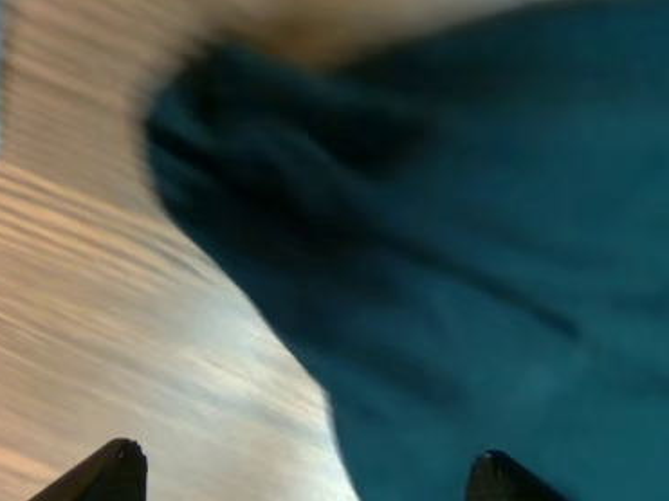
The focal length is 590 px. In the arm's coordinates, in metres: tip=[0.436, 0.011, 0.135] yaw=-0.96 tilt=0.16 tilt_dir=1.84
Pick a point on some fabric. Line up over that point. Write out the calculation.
Fabric: at (538, 218)
Spot straight below the gripper: (366, 212)
Offset right in the image ≈ 0.062 m
Offset up in the image ≈ 0.002 m
Image right, in the arm's axes = (cos(yaw), sin(yaw)) = (cos(-0.96), sin(-0.96)) = (0.574, -0.819)
Image up, in the arm's axes = (-sin(yaw), cos(yaw)) = (0.819, 0.574)
Move = offset right * image right + offset up * image up = 0.062 * (0.574, -0.819) + 0.002 * (0.819, 0.574) = (0.037, -0.050) m
Goal = tip + move = (0.436, 0.011) + (0.037, -0.050) = (0.473, -0.039) m
Distance to move = sqrt(0.037^2 + (-0.050)^2) = 0.062 m
Lined up to begin with (within 0.02 m)? 0.062 >= 0.02, so no
